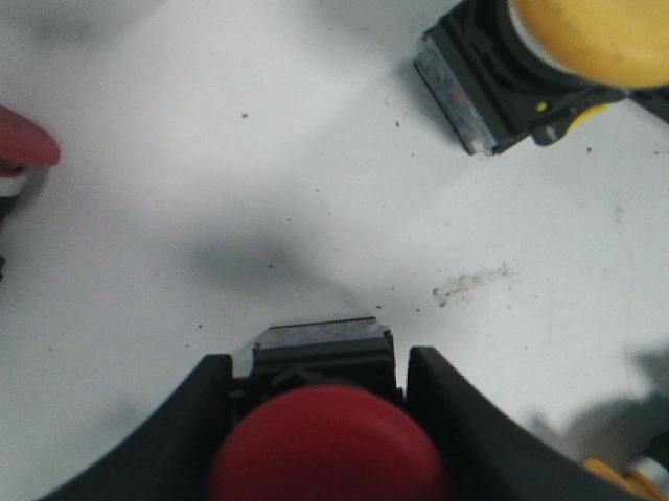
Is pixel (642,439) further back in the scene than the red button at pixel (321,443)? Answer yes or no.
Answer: Yes.
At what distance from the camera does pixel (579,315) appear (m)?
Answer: Its depth is about 0.16m.
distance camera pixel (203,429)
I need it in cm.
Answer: Maybe 8cm.
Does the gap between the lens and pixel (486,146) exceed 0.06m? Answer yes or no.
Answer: Yes.
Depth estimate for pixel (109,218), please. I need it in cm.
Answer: Pixel (109,218) sits about 15cm away.
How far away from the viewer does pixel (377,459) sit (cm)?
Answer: Close to 8cm.
